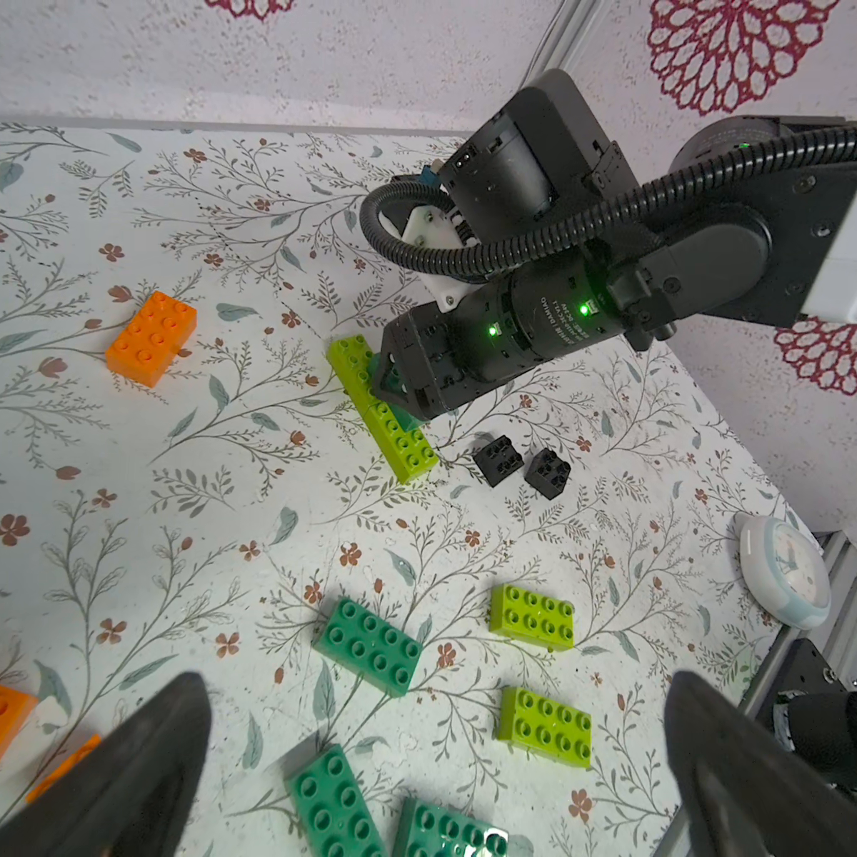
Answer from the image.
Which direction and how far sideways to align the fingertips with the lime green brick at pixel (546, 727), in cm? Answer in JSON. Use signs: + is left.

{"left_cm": -7.0}

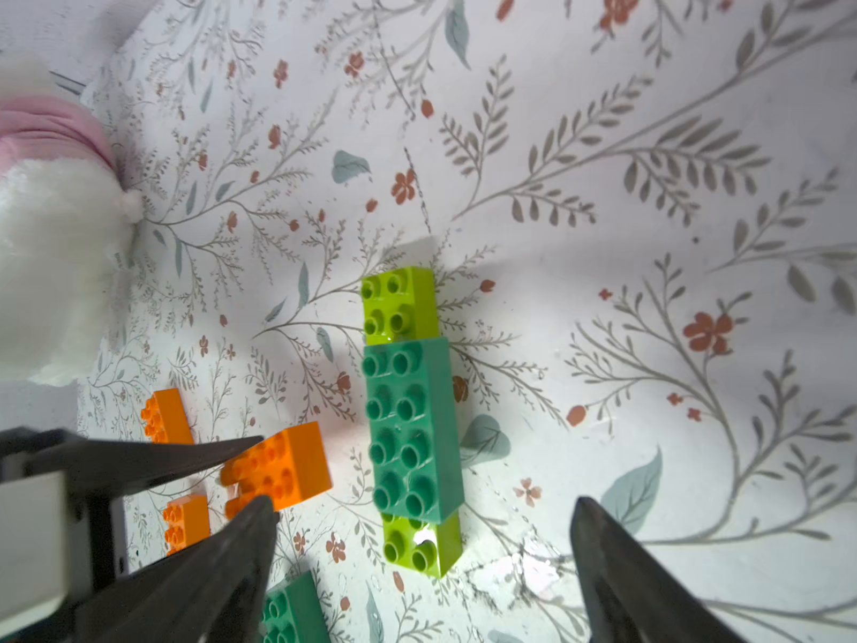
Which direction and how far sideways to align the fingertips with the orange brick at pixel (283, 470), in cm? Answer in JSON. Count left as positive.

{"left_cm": 6.7}

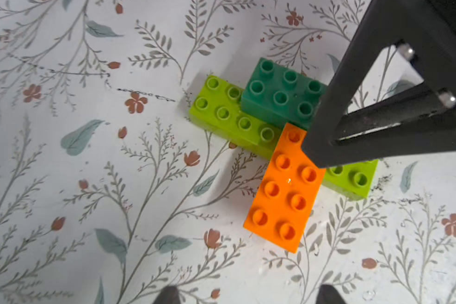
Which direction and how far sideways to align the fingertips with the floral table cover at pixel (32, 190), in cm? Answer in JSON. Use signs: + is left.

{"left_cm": 15.4}

